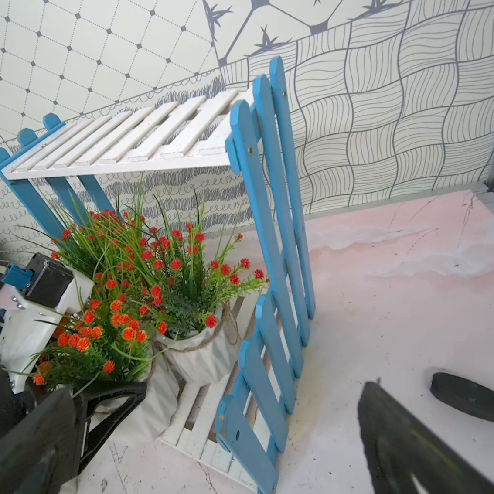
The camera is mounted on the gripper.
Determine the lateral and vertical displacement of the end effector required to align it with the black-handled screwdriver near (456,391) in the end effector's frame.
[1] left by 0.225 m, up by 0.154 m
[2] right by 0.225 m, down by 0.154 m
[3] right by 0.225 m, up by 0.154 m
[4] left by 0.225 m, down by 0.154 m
[2] right by 0.225 m, down by 0.154 m
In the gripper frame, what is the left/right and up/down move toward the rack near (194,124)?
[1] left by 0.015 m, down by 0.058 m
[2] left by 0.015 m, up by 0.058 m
[2] left by 0.015 m, up by 0.058 m
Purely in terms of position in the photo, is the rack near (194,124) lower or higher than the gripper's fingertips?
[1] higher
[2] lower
[1] higher
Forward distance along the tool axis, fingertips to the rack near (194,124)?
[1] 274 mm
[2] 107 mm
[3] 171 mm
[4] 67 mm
[3] 171 mm
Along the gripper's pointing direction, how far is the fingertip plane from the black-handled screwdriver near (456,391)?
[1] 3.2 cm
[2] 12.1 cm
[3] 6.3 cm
[2] 12.1 cm
